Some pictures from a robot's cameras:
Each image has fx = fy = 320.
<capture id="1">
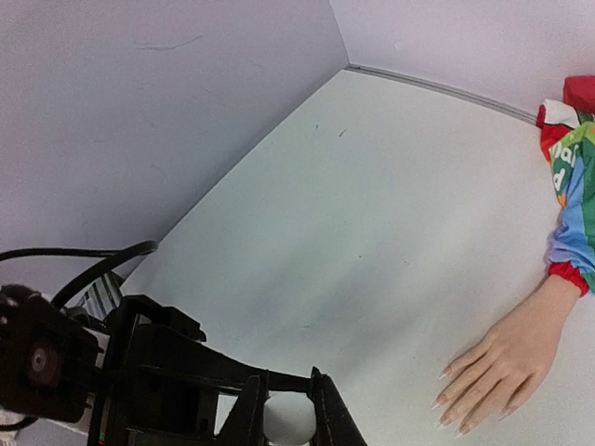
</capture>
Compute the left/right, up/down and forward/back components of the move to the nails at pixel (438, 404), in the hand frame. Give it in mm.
159 mm right / 216 mm down / 107 mm forward
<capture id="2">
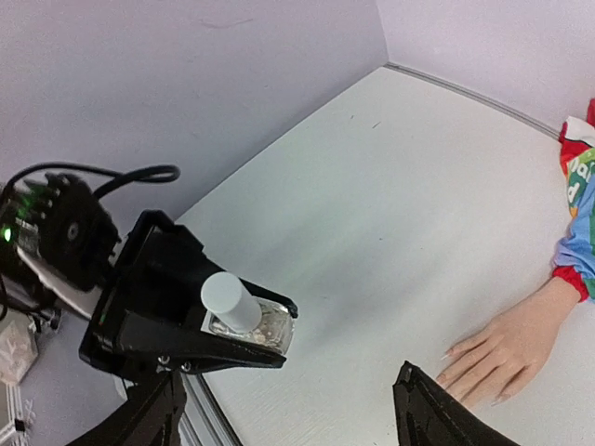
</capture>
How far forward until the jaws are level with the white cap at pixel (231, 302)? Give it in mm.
35 mm
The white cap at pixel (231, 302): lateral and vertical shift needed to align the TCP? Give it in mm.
26 mm left / 5 mm up
